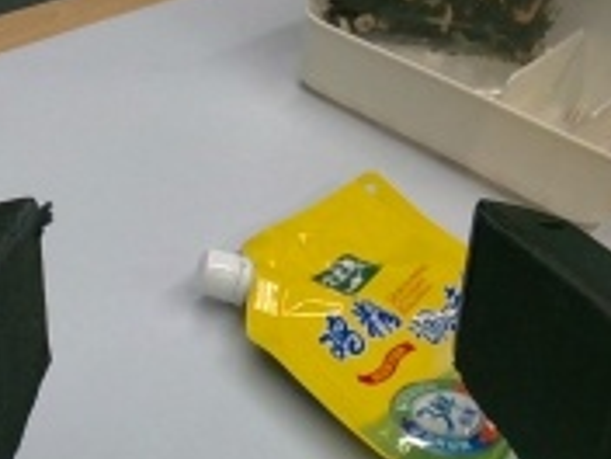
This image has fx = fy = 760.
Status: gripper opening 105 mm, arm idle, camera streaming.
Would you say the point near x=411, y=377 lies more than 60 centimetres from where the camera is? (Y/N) N
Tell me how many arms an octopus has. An octopus has eight arms.
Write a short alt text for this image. A yellow capped pouch lies on a pale tabletop between two black gripper fingers.
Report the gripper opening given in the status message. The gripper opening is 105 mm.
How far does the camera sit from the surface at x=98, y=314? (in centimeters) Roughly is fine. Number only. 31
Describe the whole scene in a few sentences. A yellow pouch with a white cap and blue Chinese lettering lies on a pale, smooth surface between two dark gripper fingers. Behind it, at the upper right, is an off-white tray holding a clear package with dark green and brown contents.
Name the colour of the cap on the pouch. White
